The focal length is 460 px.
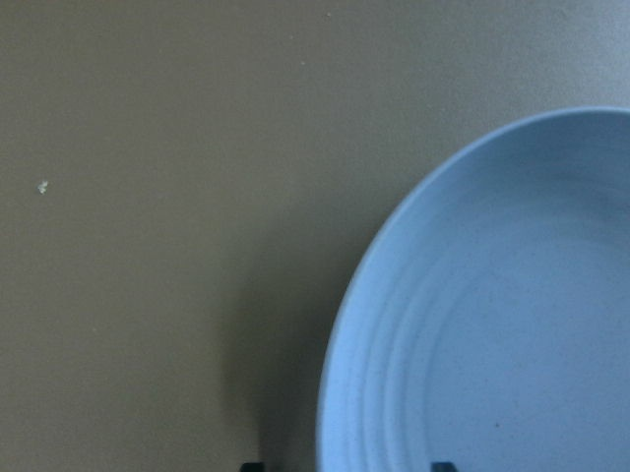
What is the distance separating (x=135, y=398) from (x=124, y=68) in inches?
4.62

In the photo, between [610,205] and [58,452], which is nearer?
[58,452]

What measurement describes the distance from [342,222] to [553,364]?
10.2 cm

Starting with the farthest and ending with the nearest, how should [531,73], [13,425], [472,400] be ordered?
[531,73]
[472,400]
[13,425]

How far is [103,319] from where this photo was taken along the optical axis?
0.16m

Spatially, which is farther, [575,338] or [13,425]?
[575,338]

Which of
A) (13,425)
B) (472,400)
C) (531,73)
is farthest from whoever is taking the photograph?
(531,73)

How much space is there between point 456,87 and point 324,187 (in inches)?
2.84

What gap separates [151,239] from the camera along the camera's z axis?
162 mm

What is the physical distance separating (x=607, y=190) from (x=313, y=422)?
0.15 meters

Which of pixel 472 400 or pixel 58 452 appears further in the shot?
pixel 472 400

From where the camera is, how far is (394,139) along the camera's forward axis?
0.18 m

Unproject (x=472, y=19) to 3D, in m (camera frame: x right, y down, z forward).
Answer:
(0.067, -0.094, 0.196)

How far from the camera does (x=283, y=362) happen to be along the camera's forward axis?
0.17 meters

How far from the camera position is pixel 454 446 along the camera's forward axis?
0.559 feet

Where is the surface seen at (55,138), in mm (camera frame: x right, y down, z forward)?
(-91, -35, 159)

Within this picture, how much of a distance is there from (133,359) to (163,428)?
0.084 ft

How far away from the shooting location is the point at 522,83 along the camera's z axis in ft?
0.65

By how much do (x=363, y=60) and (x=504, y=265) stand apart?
0.10 m

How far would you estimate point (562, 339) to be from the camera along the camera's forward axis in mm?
184

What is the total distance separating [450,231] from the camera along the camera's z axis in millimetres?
174

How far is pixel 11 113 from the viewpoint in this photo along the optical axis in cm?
15.8

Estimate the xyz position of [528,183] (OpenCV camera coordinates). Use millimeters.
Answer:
(84, -22, 181)
